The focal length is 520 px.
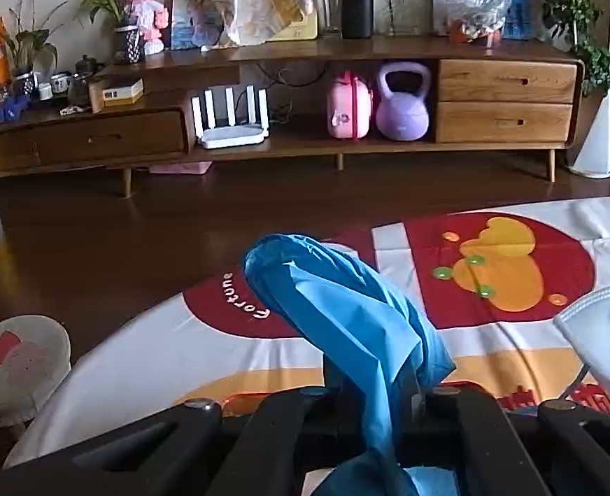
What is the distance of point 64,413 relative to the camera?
410 millimetres

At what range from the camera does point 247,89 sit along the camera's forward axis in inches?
71.24

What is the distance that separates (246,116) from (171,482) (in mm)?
1865

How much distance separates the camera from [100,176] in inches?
78.44

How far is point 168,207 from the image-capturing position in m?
1.791

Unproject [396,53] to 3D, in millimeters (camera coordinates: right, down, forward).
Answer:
(284, -632, 1603)

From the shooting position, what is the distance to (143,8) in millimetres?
1693

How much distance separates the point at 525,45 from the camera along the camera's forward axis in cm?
167.3

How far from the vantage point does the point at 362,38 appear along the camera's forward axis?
1772 mm

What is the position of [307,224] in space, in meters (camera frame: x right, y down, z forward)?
(0.007, -0.071, 1.619)

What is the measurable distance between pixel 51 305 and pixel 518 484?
4.983 ft

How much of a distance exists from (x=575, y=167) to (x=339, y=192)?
909 millimetres

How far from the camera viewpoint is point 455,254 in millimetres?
576

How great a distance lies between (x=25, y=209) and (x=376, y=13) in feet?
5.077

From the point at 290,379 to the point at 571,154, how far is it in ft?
5.675

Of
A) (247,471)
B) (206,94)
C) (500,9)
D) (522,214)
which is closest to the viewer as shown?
(247,471)

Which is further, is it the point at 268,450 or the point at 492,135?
the point at 492,135

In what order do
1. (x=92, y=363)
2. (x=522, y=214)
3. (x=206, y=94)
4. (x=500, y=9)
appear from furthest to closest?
(x=206, y=94)
(x=500, y=9)
(x=522, y=214)
(x=92, y=363)

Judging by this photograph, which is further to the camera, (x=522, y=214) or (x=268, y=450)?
(x=522, y=214)

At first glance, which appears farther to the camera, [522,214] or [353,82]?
[353,82]

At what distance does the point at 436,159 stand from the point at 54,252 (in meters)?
1.399

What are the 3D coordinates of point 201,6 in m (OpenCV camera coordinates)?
(-0.397, -0.868, 1.745)

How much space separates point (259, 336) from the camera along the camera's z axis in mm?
485
